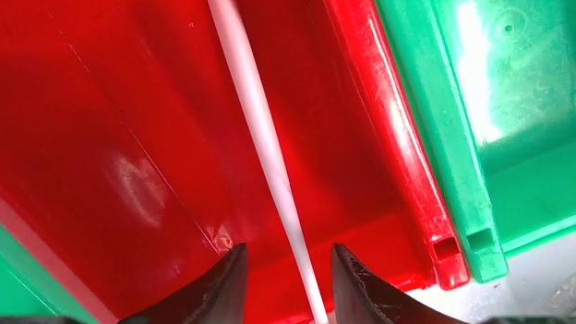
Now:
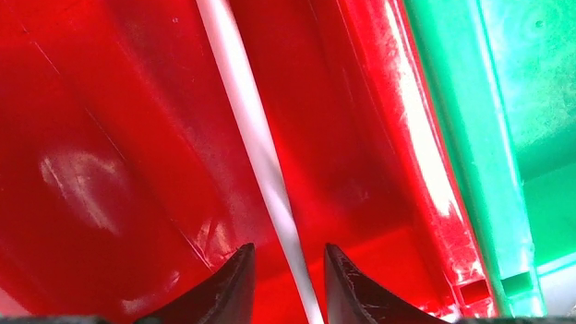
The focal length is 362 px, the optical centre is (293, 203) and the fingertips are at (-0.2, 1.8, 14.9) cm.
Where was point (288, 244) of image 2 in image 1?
[292, 231]
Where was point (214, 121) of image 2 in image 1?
[225, 119]
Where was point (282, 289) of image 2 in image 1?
[284, 270]
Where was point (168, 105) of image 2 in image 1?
[184, 104]
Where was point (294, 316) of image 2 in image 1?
[296, 292]
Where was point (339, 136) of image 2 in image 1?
[334, 128]
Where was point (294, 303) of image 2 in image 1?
[296, 281]
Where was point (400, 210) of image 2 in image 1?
[390, 197]
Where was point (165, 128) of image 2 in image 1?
[182, 126]
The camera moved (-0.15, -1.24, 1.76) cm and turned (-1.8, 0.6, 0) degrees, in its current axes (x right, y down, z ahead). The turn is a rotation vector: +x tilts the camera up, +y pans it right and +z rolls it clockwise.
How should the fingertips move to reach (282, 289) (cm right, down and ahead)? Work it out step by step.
Match in image 1: (284, 270)
Lens distortion: small
With the camera's turn undone = (284, 270) rotated by (1.8, -0.6, 0) degrees = (280, 258)
Parallax in y = 258 − 289 = -31 px
Pixels from centre = 258 − 203 = 55 px
Depth = (focal length × move down − pixels from centre × move ahead) / parallax = (362 × (-1.24) − 55 × 1.76) / (-31) = (-448.88 − 96.8) / (-31) = -545.68 / (-31) = 17.6 cm
Right of the camera = (x − centre x) × depth / focal length = (282 − 293) × 17.6 / 362 = -0.5 cm
Down from the camera = (y − centre y) × depth / focal length = (289 − 203) × 17.6 / 362 = 4.2 cm
From the fingertips = (right, down, depth) − fingertips = (-0.5, 4.2, 17.6) − (-0.2, 1.8, 14.9) = (-0.3, 2.4, 2.7) cm
Is that point where the fingertips would close? no
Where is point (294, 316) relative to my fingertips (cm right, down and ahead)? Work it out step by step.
Match in image 1: (296, 292)
Lens distortion: small
With the camera's turn undone = (296, 292) rotated by (1.8, -0.6, 0) degrees = (292, 280)
Parallax in y = 280 − 316 = -36 px
Pixels from centre = 280 − 203 = 77 px
Depth = (focal length × move down − pixels from centre × move ahead) / parallax = (362 × (-1.24) − 77 × 1.76) / (-36) = (-448.88 − 135.52) / (-36) = -584.4 / (-36) = 16.2 cm
Right of the camera = (x − centre x) × depth / focal length = (294 − 293) × 16.2 / 362 = 0.0 cm
Down from the camera = (y − centre y) × depth / focal length = (316 − 203) × 16.2 / 362 = 5.1 cm
From the fingertips = (right, down, depth) − fingertips = (0.0, 5.1, 16.2) − (-0.2, 1.8, 14.9) = (0.2, 3.3, 1.3) cm
Is that point where the fingertips would close? no
